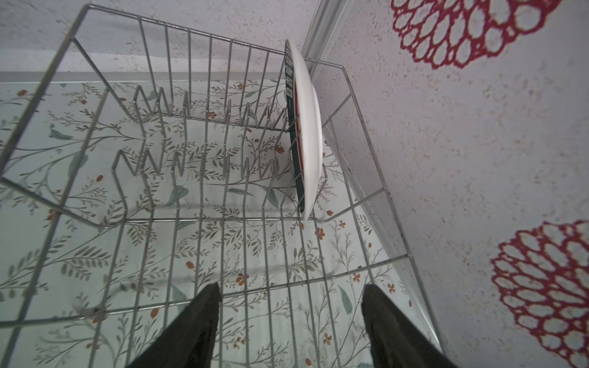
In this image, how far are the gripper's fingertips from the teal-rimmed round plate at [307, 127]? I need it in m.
0.122

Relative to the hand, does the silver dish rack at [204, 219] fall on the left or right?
left

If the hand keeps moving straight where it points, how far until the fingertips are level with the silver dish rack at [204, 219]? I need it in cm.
15.6

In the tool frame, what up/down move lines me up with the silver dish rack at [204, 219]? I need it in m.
down by 0.076

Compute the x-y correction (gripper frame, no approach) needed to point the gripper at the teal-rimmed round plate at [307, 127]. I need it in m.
right by 0.015, then up by 0.046

